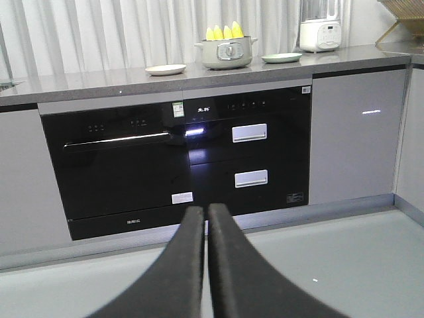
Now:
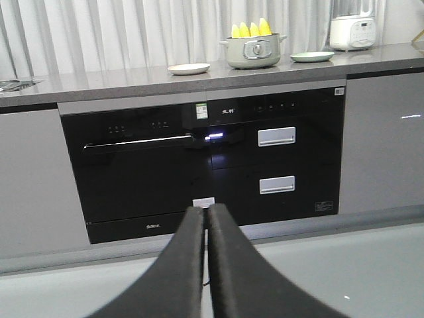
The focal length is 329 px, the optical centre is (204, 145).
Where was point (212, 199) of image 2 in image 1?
[191, 193]
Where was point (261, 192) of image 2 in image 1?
[236, 186]
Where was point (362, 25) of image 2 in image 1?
[328, 28]
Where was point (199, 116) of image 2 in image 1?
[175, 115]
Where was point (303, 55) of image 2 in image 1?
[273, 57]
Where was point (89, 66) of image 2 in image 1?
[68, 68]
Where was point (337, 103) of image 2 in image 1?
[305, 100]
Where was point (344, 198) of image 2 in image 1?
[314, 190]
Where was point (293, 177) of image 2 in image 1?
[265, 171]
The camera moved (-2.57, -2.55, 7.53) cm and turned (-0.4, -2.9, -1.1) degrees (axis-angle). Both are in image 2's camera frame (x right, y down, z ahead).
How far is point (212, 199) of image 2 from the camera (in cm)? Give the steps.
Match in image 1: (191, 193)
Lens distortion: small
With the camera's turn undone = (191, 193) rotated by (0.4, 2.9, 1.1) degrees = (207, 191)
Parallax in y = 191 − 199 = -8 px, too small to triangulate
Depth by eye ≈ 150.9 cm
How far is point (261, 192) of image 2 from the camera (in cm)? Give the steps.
Match in image 1: (236, 186)
Lens distortion: small
With the camera's turn undone = (236, 186) rotated by (0.4, 2.9, 1.1) degrees = (252, 185)
Parallax in x = 252 − 261 = -9 px, too small to triangulate
Depth by eye ≈ 152.3 cm
